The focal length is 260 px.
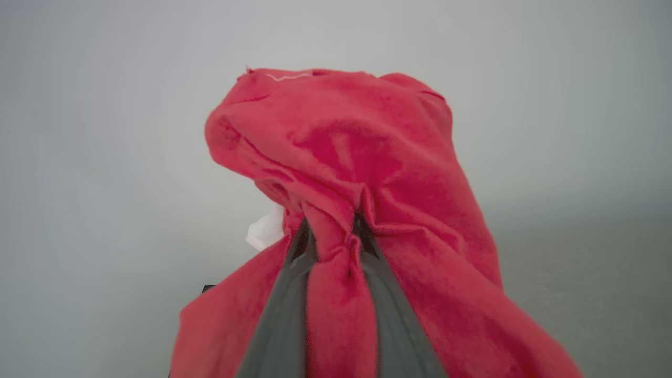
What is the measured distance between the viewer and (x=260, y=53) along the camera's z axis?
13.13 inches

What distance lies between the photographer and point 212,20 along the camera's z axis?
0.333m

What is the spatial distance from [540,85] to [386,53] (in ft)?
0.675

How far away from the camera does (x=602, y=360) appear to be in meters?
0.247

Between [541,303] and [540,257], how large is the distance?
0.235ft

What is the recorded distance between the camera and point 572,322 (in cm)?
28.1

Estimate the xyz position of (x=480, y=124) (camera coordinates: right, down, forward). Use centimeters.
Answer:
(21.4, -8.5, 37.5)

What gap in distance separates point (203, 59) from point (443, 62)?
327 millimetres

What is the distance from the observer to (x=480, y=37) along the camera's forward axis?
31.8 cm

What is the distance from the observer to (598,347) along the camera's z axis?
0.257 metres

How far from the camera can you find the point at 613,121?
1.120 ft

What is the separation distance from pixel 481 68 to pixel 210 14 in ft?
1.182

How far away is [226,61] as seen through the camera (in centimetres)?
34.8

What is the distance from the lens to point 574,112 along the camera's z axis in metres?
0.342

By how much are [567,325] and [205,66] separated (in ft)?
1.854

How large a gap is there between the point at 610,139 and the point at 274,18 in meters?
0.515

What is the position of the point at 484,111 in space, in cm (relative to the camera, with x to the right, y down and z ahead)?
(20.9, -9.9, 35.7)

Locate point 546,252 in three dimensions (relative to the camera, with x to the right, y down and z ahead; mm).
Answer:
(298, 99, 354)
